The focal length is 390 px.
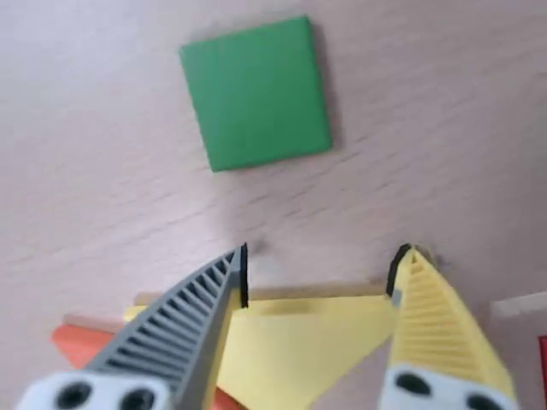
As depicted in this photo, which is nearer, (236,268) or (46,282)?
(236,268)

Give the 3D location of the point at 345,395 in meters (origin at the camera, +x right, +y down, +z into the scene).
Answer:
(0.028, 0.068, 0.135)

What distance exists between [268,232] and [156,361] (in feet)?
0.171

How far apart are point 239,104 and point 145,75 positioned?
2.8cm

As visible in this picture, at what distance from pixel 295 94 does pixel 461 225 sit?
6.2cm

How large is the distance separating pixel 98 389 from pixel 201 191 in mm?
62

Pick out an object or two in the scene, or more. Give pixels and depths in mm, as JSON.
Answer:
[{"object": "green square", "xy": [257, 93], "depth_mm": 105}, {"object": "yellow triangle", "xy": [299, 342], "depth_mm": 130}]

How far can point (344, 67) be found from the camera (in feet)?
0.342

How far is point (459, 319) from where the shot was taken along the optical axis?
0.298ft

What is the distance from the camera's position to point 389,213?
11.5 centimetres

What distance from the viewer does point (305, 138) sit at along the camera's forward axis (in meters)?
0.108

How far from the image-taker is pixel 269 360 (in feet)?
0.439

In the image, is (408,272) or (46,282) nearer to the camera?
(408,272)

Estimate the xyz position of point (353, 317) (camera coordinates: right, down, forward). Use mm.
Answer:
(29, 38, 125)

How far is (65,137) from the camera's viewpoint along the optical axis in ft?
0.378

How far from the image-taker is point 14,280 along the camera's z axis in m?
0.132

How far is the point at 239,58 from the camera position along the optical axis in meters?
0.103
